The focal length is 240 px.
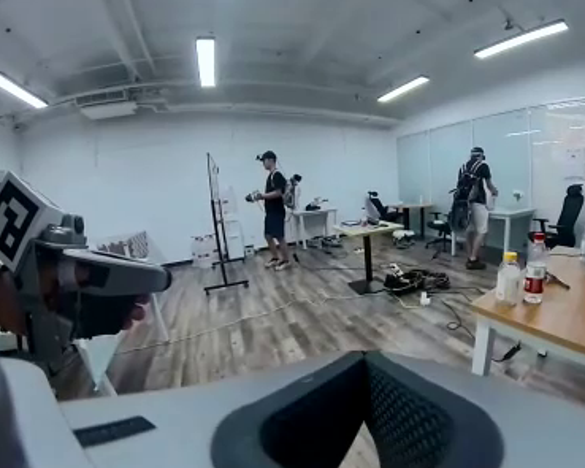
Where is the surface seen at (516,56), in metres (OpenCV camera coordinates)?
(3.291, -2.984, 2.183)

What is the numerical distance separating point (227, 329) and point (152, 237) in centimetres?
331.6

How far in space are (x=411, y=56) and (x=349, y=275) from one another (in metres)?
3.95

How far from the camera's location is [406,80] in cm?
433.5

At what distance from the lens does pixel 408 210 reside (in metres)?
4.80

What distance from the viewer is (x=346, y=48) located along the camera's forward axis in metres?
3.75

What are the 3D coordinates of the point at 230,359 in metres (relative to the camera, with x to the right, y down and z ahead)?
(-0.515, 0.947, 1.801)

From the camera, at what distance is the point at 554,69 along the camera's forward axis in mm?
1682

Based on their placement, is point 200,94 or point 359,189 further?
point 359,189

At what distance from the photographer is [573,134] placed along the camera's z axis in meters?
1.68

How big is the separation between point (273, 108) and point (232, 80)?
93.8cm

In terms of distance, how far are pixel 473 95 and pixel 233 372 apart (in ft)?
17.40

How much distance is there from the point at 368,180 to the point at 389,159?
86.1cm

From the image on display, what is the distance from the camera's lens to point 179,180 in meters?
4.73

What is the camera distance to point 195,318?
2.60 m

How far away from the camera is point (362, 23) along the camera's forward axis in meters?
2.97

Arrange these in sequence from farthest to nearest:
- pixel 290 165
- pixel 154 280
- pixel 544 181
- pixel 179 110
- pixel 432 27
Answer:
pixel 290 165 → pixel 179 110 → pixel 432 27 → pixel 544 181 → pixel 154 280

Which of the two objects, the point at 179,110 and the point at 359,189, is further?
the point at 359,189

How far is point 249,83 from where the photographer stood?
4.12 m

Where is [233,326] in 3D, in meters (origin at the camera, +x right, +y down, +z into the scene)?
(-0.591, 0.871, 2.322)

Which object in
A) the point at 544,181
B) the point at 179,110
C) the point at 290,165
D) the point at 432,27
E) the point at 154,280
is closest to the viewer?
the point at 154,280

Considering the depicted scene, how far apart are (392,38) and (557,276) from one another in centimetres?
457.0

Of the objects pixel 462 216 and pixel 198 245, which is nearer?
pixel 462 216
